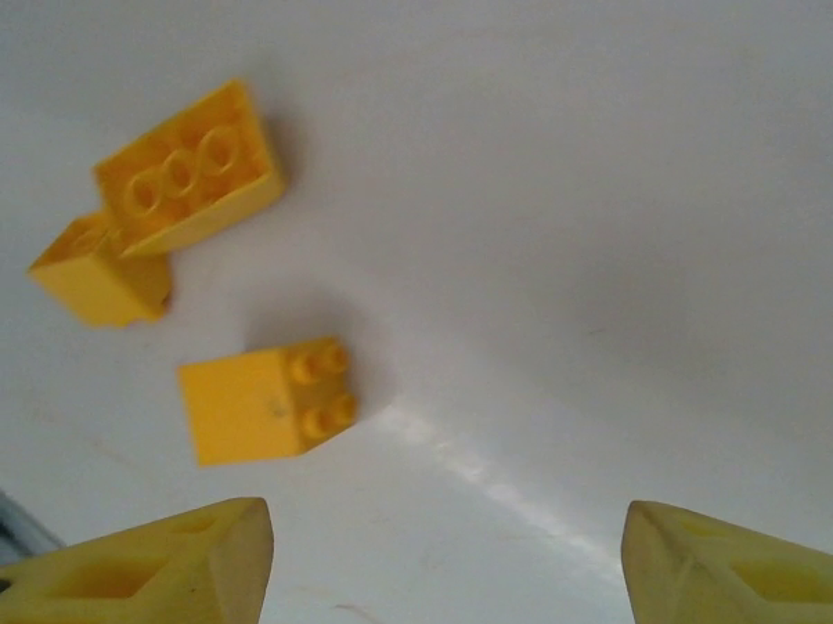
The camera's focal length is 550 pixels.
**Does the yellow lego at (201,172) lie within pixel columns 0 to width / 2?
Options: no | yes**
yes

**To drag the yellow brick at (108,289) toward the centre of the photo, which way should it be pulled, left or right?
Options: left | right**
right

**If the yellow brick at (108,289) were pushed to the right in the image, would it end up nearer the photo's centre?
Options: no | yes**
yes

